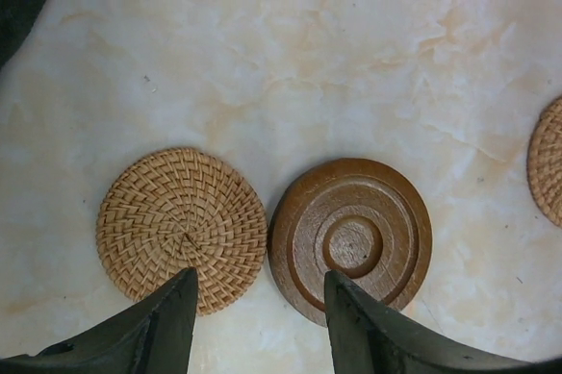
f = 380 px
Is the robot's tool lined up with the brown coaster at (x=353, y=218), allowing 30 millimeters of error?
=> No
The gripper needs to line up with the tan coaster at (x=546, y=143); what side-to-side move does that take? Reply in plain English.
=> With respect to the gripper tips, the lateral displacement of the tan coaster at (x=546, y=143) is 202 millimeters right.
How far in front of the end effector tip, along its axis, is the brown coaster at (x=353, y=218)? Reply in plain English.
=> Depth-wise, along the approach, the brown coaster at (x=353, y=218) lies in front of the fingers by 79 millimeters.
